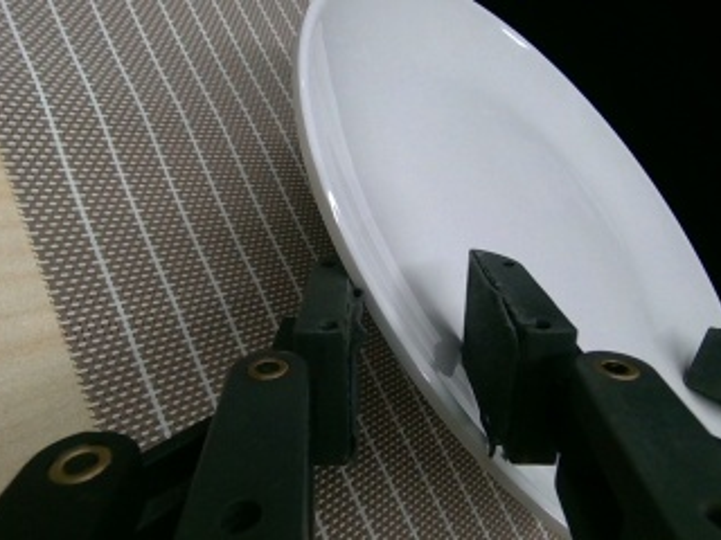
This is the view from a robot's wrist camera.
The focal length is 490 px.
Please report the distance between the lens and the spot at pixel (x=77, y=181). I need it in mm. Roughly 125 mm.
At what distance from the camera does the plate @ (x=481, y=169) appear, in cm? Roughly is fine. Roughly 19 cm.
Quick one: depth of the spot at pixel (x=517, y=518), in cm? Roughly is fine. Roughly 16 cm.
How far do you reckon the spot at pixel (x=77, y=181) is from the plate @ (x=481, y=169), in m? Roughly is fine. Roughly 0.14 m.
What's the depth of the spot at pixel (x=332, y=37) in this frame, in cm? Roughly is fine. Roughly 14 cm.
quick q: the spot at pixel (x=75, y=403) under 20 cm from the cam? Yep.
